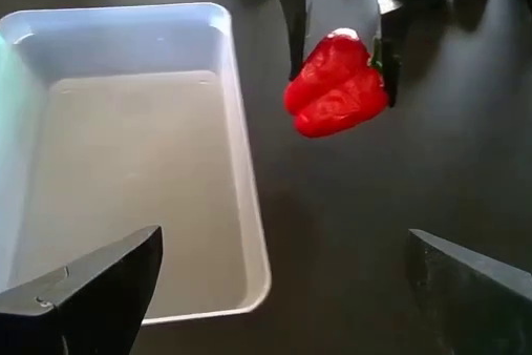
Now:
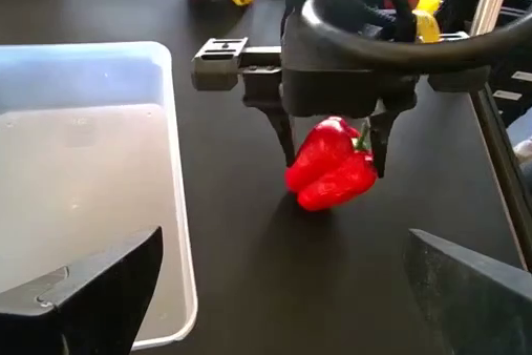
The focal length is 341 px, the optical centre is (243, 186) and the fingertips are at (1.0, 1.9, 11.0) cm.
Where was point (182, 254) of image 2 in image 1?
[243, 225]
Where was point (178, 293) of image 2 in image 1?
[244, 265]
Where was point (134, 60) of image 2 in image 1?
[191, 23]
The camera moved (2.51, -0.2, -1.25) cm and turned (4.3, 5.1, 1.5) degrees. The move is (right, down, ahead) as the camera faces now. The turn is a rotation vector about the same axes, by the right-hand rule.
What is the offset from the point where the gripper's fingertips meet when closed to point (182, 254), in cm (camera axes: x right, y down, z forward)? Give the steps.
Match in image 1: (243, 225)
Lens distortion: small
With the camera's turn undone = (243, 225) rotated by (-4.3, -5.1, -1.5) degrees = (214, 252)
Disparity in x = 214 - 182 = 32 px
Pixels from centre = 214 - 243 = -29 px
Depth = (focal length * move right - pixels from centre * move ahead) / disparity = (341 * 2.51 - (-29) * (-1.25)) / 32 = (855.91 - 36.25) / 32 = 819.66 / 32 = 25.6 cm
Right of the camera = (x - centre x) * depth / focal length = (182 - 243) * 25.6 / 341 = -4.6 cm
Down from the camera = (y - centre y) * depth / focal length = (254 - 186) * 25.6 / 341 = 5.1 cm
From the fingertips = (right, down, depth) - fingertips = (-4.6, 5.1, 25.6) - (1.0, 1.9, 11.0) = (-5.6, 3.2, 14.6) cm
Is that point where the fingertips would close? no
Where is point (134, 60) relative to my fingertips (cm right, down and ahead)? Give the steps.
Match in image 1: (191, 23)
Lens distortion: small
With the camera's turn undone = (191, 23) rotated by (-4.3, -5.1, -1.5) degrees = (158, 53)
Disparity in x = 158 - 134 = 24 px
Pixels from centre = 158 - 243 = -85 px
Depth = (focal length * move right - pixels from centre * move ahead) / disparity = (341 * 2.51 - (-85) * (-1.25)) / 24 = (855.91 - 106.25) / 24 = 749.66 / 24 = 31.2 cm
Right of the camera ~ -10.0 cm
Down from the camera ~ -11.7 cm
From the fingertips = (right, down, depth) - fingertips = (-10.0, -11.7, 31.2) - (1.0, 1.9, 11.0) = (-11.0, -13.6, 20.2) cm
Is that point where the fingertips would close? no
